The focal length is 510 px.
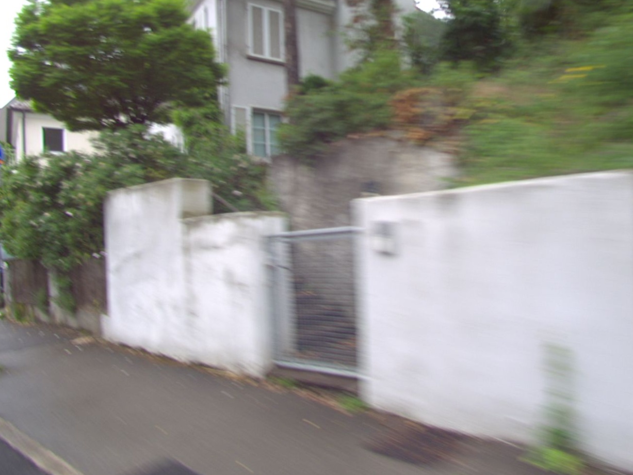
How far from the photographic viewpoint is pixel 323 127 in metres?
6.58

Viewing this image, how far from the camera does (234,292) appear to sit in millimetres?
5035

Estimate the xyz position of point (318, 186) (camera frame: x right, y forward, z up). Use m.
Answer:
(0.03, 6.64, 0.64)

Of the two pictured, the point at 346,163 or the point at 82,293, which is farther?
the point at 82,293

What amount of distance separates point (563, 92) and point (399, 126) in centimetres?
218

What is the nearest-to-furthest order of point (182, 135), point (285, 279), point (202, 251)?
point (285, 279) < point (202, 251) < point (182, 135)

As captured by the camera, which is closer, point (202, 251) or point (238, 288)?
point (238, 288)

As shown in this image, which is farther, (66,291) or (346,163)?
(66,291)

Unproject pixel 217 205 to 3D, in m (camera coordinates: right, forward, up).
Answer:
(-1.15, 6.10, 0.37)

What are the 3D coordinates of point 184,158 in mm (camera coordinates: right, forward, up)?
(-2120, 8447, 1245)

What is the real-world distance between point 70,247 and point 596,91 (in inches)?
275

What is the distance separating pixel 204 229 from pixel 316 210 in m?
1.78

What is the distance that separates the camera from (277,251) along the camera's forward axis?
5.08m

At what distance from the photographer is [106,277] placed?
6.97 m

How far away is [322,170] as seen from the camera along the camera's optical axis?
664cm

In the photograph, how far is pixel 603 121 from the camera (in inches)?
158

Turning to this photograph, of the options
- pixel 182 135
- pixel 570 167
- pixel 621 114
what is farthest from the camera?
pixel 182 135

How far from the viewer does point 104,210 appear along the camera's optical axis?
701 centimetres

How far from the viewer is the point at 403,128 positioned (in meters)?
5.83

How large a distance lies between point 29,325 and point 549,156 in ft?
28.9

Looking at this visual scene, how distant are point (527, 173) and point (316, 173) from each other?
12.0 feet

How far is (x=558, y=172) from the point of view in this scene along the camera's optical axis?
11.4 feet

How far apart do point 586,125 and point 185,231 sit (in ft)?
13.1
